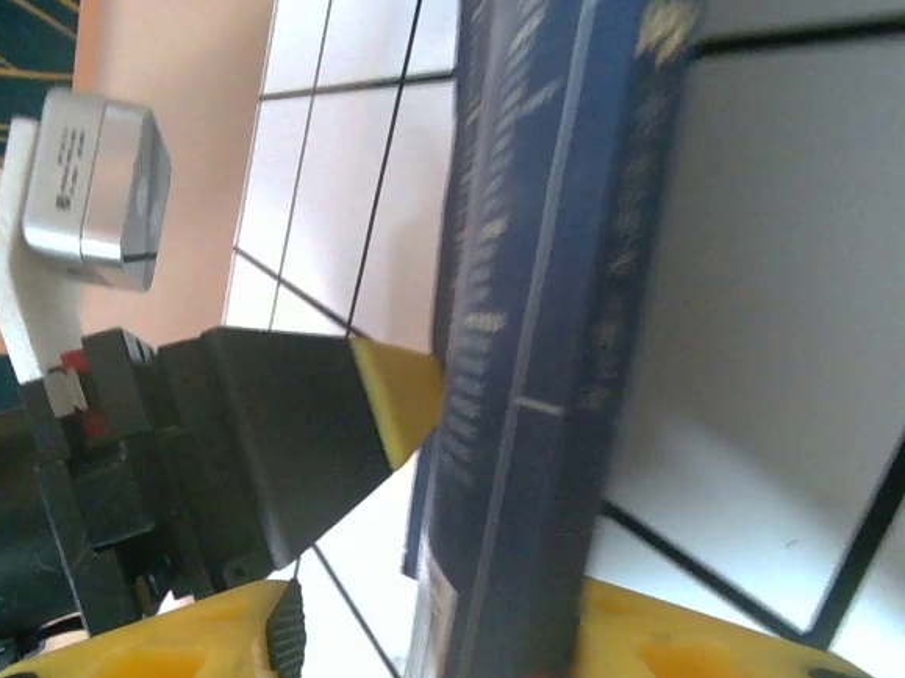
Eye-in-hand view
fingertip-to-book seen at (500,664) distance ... 2 cm
